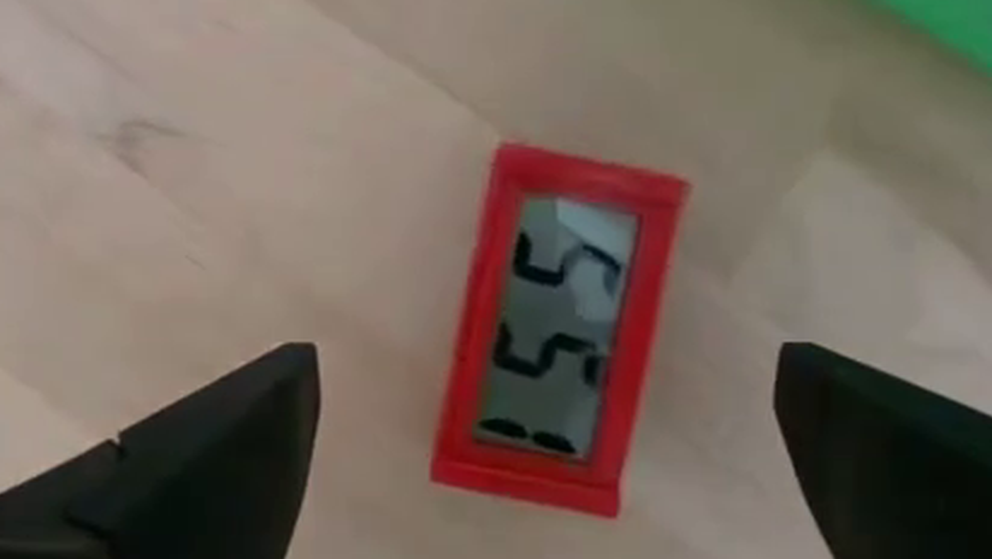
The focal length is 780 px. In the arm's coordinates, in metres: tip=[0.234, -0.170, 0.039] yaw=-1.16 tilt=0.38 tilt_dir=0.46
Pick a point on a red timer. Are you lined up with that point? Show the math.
Red timer: pixel (576, 227)
Where the gripper would land: (533, 344)
Error right in the picture ≈ 0.008 m
Error up in the picture ≈ 0.021 m
Picture right, in the arm's axes = (cos(yaw), sin(yaw)) = (cos(-1.16), sin(-1.16)) = (0.399, -0.917)
Picture up, in the arm's axes = (-sin(yaw), cos(yaw)) = (0.917, 0.399)
Move = error right × picture right + error up × picture up = 0.008 × (0.399, -0.917) + 0.021 × (0.917, 0.399) = (0.022, 0.001) m
New position = tip + move = (0.234, -0.170) + (0.022, 0.001) = (0.256, -0.169) m
Length of the move = √(0.022² + 0.001²) = 0.022 m
Lined up (within 0.02 m)? 0.022 ≥ 0.02, so no
